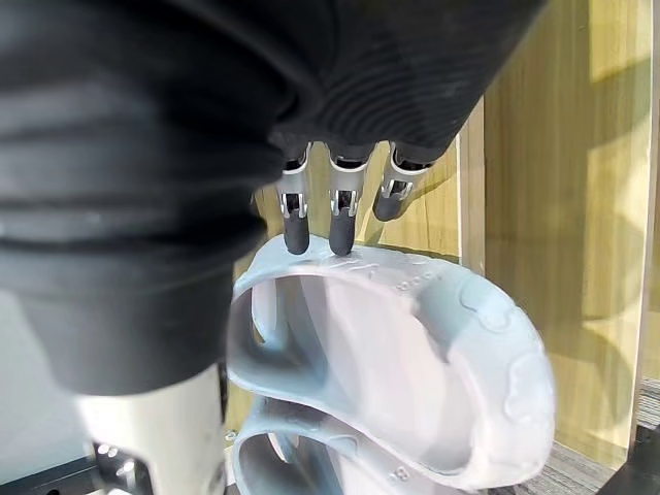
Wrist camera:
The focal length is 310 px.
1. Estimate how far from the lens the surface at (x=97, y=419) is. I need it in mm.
51 mm
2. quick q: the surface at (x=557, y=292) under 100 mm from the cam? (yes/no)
no
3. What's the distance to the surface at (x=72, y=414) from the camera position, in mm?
257 mm
